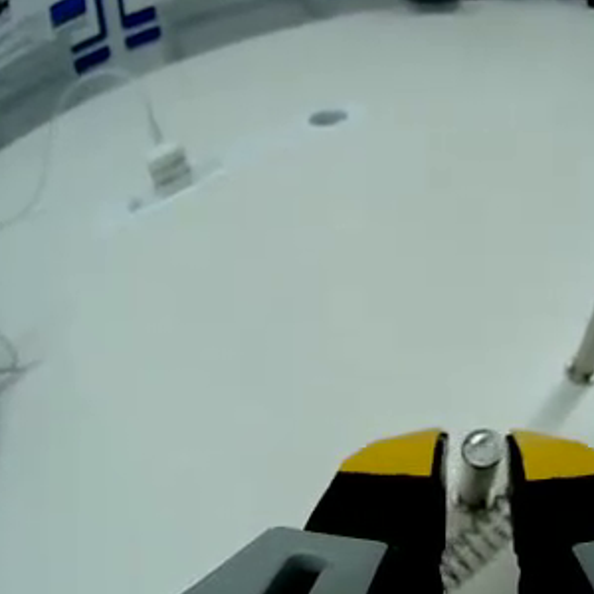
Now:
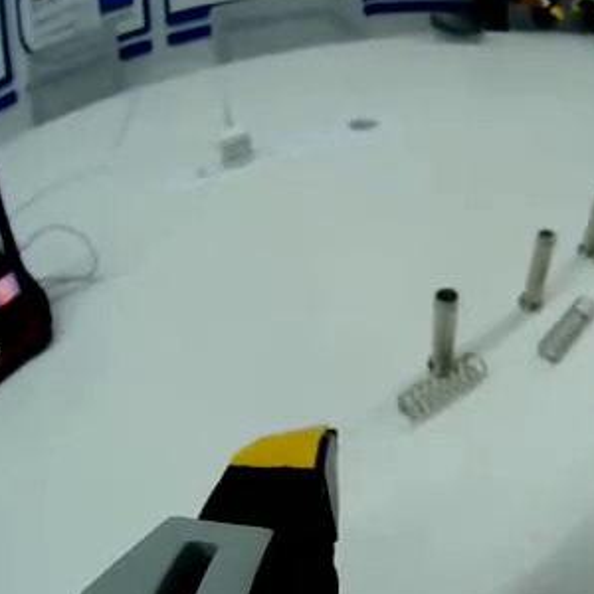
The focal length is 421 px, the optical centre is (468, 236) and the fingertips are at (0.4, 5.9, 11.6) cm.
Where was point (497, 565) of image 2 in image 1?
out of view
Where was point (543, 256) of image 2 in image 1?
out of view
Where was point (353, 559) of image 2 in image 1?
out of view
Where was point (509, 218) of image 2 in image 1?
[511, 221]
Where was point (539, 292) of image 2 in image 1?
out of view
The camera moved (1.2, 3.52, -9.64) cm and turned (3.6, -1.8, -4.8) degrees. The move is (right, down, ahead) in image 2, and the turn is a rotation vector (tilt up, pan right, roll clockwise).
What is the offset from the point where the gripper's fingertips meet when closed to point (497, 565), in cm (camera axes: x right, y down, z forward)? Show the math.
Match in image 1: out of view, so can't triangulate
Estimated depth ≈ 14.2 cm
Right of the camera ≈ 1.3 cm
Down from the camera ≈ 14.4 cm
From the fingertips = (right, down, depth) - fingertips = (1.3, 14.4, 14.2) - (0.4, 5.9, 11.6) = (0.9, 8.5, 2.6) cm
Between the fingers? no
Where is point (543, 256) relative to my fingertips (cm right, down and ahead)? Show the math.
Match in image 1: out of view, so can't triangulate
Estimated depth ≈ 25.1 cm
Right of the camera = (x - centre x) * depth / focal length = (543 - 468) * 25.1 / 421 = 4.5 cm
Down from the camera = (y - centre y) * depth / focal length = (256 - 236) * 25.1 / 421 = 1.2 cm
From the fingertips = (right, down, depth) - fingertips = (4.5, 1.2, 25.1) - (0.4, 5.9, 11.6) = (4.1, -4.7, 13.5) cm
Between the fingers? no
